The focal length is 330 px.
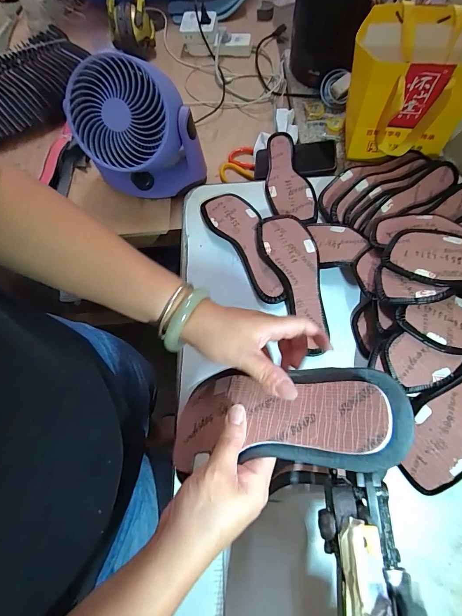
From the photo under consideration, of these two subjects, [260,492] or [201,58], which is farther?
[201,58]

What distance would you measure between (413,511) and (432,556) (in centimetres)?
4.4

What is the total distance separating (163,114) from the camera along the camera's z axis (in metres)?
0.495

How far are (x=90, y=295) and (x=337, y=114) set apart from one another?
63.3cm

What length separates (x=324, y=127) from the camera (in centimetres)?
63.4

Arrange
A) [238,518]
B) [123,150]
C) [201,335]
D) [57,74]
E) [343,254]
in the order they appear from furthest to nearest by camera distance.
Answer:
[57,74] > [123,150] > [343,254] > [201,335] > [238,518]

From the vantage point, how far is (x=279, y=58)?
768 mm

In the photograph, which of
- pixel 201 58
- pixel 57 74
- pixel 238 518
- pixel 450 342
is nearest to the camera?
pixel 238 518

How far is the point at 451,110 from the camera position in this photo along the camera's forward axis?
1.588 feet

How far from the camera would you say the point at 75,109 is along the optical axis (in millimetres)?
516

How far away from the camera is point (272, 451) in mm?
295

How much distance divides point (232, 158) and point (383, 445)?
61.2cm

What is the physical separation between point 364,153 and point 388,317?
350 mm

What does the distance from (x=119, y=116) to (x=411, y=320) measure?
0.532 meters

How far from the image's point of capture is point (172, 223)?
0.643m

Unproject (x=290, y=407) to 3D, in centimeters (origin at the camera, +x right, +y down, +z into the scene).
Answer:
(5.4, 8.6, 30.0)

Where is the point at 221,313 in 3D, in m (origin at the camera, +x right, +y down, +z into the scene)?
(-0.008, 0.002, 0.322)

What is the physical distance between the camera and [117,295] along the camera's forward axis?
0.323 meters

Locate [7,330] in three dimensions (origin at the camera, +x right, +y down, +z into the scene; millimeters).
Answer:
(-214, 18, 343)

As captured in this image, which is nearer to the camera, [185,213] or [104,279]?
[104,279]

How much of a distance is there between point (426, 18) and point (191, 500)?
2.479 ft

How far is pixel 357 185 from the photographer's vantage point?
0.512m

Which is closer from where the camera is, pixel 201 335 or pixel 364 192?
pixel 201 335
